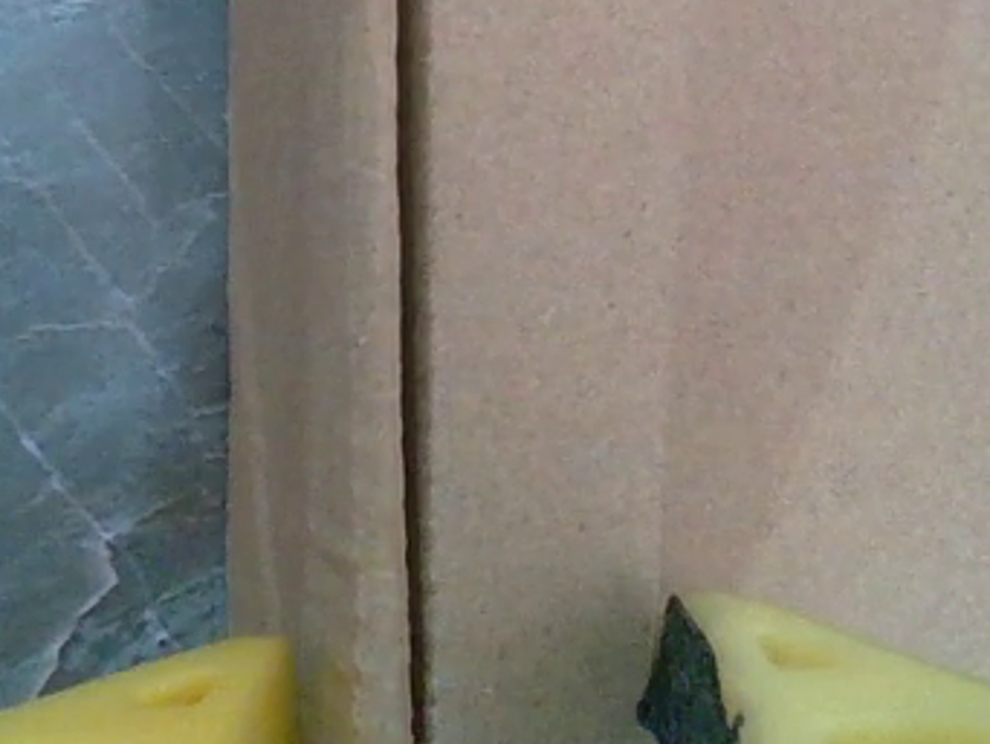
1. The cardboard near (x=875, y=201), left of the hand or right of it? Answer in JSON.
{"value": "right"}
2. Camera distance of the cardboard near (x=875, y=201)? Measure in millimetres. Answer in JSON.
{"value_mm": 114}
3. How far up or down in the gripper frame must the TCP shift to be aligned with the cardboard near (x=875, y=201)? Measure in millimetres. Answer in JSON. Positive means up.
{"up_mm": 25}
